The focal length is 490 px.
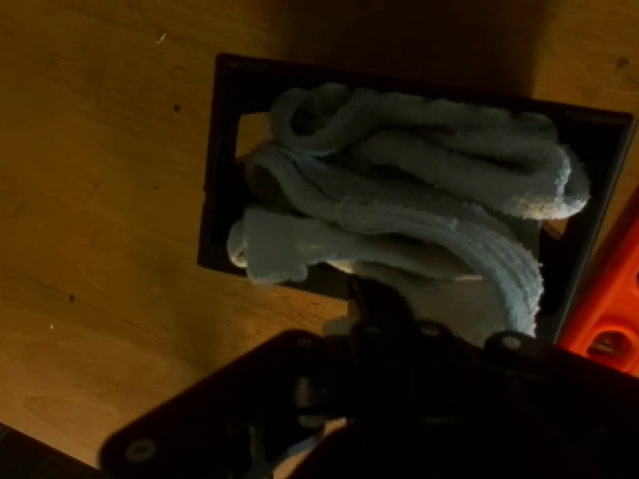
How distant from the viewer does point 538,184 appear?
6.56 inches

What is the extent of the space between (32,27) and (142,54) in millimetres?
80

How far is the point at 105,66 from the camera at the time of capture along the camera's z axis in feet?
1.015

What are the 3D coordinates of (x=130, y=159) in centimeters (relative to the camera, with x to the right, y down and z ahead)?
(-12.9, -5.5, 32.5)

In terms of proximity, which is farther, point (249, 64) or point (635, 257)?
point (635, 257)

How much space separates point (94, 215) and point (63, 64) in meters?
0.104

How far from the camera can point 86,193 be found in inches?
13.31

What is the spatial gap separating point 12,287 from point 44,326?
0.040 meters

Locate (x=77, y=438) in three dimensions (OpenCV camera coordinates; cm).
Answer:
(-20.7, 17.1, 40.3)

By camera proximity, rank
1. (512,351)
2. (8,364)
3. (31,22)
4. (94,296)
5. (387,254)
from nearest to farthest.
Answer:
(512,351)
(387,254)
(31,22)
(94,296)
(8,364)

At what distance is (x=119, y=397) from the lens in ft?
1.258

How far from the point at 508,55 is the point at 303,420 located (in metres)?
0.233

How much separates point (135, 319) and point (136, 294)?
2.1 cm

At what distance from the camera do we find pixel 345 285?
0.196 metres

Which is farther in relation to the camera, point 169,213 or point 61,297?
point 61,297

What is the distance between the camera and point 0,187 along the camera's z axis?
13.68 inches

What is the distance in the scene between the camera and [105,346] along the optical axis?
1.221 feet

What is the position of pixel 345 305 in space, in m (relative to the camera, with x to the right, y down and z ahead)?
(0.017, 0.044, 0.329)

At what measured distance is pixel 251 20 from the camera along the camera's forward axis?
0.943 feet

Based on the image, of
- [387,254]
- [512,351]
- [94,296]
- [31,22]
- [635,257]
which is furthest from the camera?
[94,296]

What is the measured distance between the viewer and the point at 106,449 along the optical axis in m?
0.083

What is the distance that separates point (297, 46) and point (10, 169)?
0.227m
